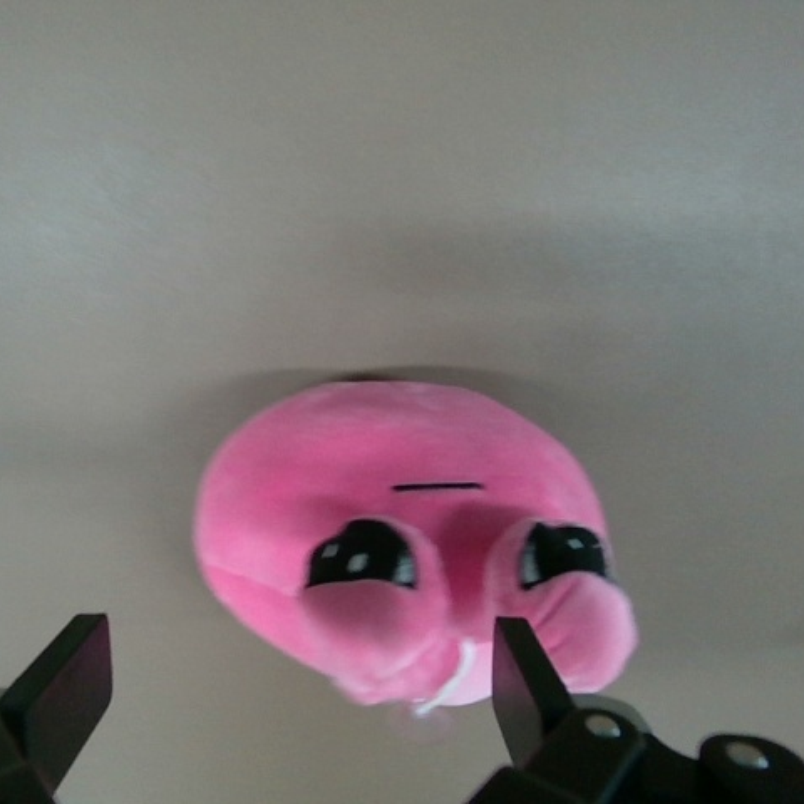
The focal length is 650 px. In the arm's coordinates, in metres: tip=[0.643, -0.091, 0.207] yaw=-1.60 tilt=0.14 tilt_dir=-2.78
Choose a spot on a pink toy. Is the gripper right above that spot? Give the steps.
Pink toy: at (376, 518)
Spot straight below the gripper: (302, 569)
Offset right in the image ≈ 0.026 m
Offset up in the image ≈ 0.011 m
Image right, in the arm's axes = (cos(yaw), sin(yaw)) = (cos(-1.60), sin(-1.60)) = (-0.029, -1.000)
Image up, in the arm's axes = (-sin(yaw), cos(yaw)) = (1.000, -0.029)
Move = offset right * image right + offset up * image up = 0.026 * (-0.029, -1.000) + 0.011 * (1.000, -0.029) = (0.010, -0.026) m
Goal = tip + move = (0.643, -0.091) + (0.010, -0.026) = (0.653, -0.117) m
Length of the move = sqrt(0.010^2 + (-0.026)^2) = 0.028 m
Lined up (within 0.02 m)? 0.028 >= 0.02, so no
